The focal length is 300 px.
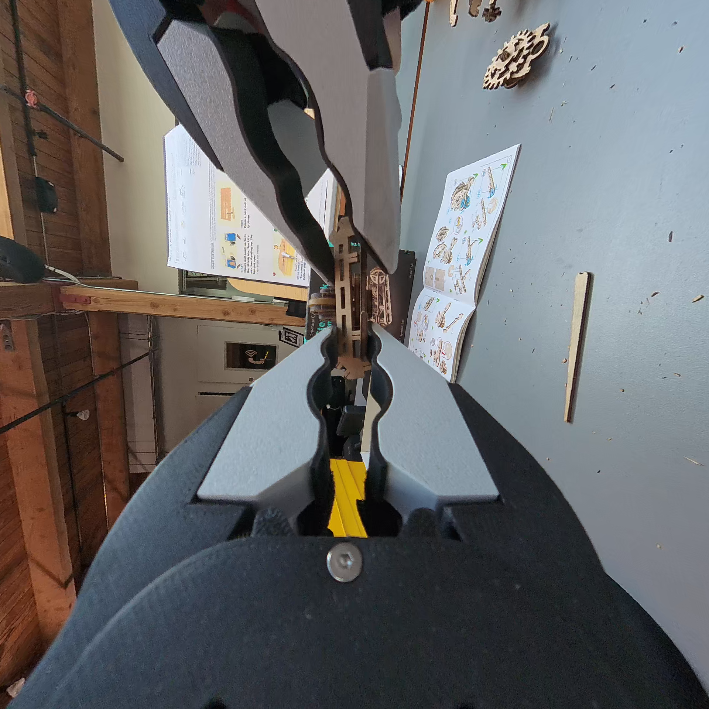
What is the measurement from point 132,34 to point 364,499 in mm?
563

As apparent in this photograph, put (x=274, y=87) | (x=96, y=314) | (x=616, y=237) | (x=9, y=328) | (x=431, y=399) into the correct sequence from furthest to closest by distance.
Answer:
(x=96, y=314)
(x=9, y=328)
(x=616, y=237)
(x=274, y=87)
(x=431, y=399)

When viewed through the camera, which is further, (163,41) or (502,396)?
(502,396)

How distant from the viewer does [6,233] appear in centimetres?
236.5

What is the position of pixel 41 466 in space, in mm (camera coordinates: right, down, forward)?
(-3003, 1073, 2857)

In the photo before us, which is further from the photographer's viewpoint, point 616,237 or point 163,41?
point 616,237

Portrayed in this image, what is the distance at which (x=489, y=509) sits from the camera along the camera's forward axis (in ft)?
0.202

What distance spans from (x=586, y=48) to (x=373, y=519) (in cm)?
50.7

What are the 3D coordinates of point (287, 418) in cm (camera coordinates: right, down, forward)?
(-1.9, 1.8, 8.3)

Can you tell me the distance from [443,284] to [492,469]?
0.346 meters

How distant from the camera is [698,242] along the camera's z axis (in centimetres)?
14.9

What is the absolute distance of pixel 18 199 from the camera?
2401 mm

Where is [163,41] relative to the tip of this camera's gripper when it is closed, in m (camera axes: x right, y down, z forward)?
(-0.064, -0.091, -0.053)

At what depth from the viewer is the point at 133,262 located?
3696 millimetres

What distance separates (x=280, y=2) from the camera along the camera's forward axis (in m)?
0.080

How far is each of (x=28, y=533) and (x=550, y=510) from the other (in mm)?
4784

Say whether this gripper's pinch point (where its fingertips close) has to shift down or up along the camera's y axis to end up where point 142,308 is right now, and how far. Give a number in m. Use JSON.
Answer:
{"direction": "up", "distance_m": 0.401}

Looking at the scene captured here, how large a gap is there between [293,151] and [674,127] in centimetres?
20.5

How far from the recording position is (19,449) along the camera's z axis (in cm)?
277.8

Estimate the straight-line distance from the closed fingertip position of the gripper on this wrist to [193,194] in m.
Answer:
0.647

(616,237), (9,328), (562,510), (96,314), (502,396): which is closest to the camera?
(562,510)

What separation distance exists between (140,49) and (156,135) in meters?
4.620

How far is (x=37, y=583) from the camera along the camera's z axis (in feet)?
10.373

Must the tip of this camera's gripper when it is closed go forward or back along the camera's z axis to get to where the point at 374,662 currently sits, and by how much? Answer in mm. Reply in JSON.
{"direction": "back", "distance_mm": 113}

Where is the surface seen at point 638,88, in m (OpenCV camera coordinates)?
(0.171, -0.161, 0.179)

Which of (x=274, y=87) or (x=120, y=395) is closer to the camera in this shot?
(x=274, y=87)

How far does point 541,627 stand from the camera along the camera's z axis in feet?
0.141
